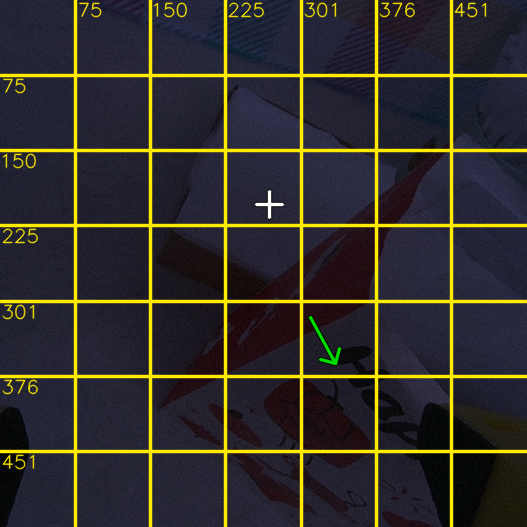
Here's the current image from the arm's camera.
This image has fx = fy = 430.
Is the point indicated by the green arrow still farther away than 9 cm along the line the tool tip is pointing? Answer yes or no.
no
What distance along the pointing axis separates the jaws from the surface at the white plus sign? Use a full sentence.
To be level with the surface at the white plus sign, the gripper must still advance 31.6 cm.
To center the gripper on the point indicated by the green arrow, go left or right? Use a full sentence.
Aligning the TCP with the point indicated by the green arrow requires a shift to the right.
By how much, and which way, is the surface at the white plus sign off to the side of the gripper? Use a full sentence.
The side offset from the fingertips to the surface at the white plus sign works out to 4.7 cm to the right.
